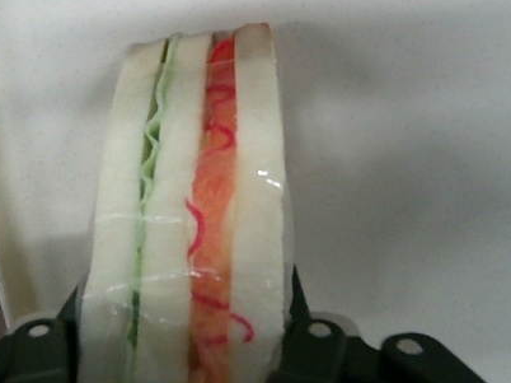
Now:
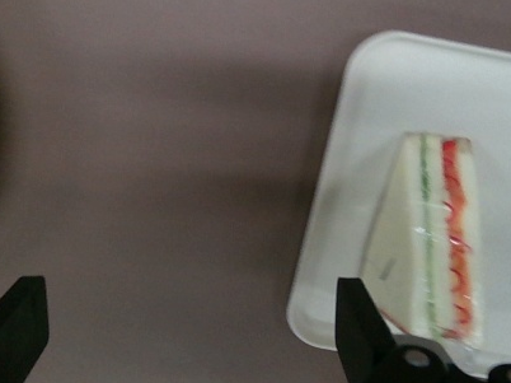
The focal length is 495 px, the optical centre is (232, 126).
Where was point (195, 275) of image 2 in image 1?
out of view
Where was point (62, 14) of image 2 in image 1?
out of view
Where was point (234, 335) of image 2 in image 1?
out of view
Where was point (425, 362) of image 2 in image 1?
on the gripper
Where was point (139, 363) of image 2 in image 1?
out of view
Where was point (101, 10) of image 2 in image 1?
out of view
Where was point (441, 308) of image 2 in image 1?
out of view
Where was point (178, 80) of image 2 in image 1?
out of view
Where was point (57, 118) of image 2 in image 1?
out of view
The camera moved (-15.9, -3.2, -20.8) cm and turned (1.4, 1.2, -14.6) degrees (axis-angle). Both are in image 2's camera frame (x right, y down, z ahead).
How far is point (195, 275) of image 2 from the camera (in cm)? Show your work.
In image 1: out of view, so can't triangulate
Estimated depth ≈ 41.2 cm
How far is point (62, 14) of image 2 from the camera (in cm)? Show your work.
In image 1: out of view, so can't triangulate
Estimated depth ≈ 36.1 cm
